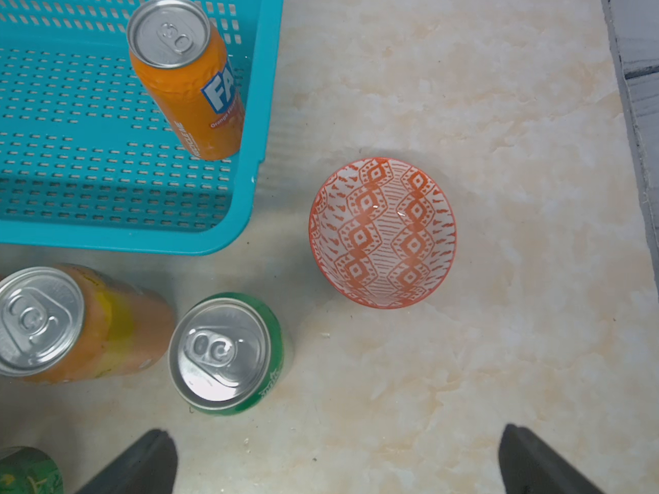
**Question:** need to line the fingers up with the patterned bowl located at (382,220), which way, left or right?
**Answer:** right

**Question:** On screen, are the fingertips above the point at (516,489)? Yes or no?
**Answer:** Yes

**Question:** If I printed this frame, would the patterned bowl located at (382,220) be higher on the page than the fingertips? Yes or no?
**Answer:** Yes

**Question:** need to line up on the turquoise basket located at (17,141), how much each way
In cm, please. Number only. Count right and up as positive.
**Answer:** [-30.6, 2.1]

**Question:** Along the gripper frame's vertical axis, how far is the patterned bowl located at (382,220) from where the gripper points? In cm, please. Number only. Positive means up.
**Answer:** -3.8

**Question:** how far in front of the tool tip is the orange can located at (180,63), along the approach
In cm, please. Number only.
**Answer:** 18.4

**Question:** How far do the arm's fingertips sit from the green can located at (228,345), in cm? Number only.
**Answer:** 10.8

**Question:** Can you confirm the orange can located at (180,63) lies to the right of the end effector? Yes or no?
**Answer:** No

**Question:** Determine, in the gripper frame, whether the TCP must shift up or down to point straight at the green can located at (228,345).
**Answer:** down

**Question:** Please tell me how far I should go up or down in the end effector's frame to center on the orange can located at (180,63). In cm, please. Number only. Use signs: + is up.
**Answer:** 8.4

